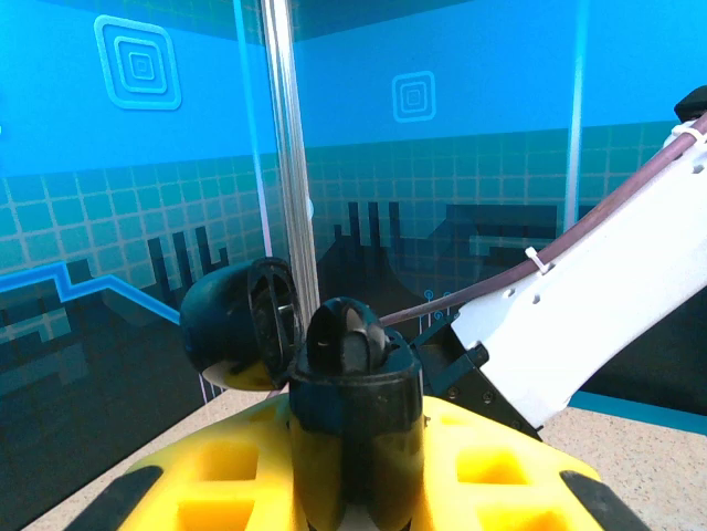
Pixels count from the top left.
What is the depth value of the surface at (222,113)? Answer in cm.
It's about 72.3 cm away.
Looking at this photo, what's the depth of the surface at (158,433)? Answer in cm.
Its depth is about 65.8 cm.
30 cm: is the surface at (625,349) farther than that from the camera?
yes
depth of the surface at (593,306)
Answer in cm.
The surface at (593,306) sits about 20.1 cm away.
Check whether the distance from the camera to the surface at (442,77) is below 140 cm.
yes
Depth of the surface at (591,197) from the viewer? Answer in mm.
Somewhere near 615 mm.
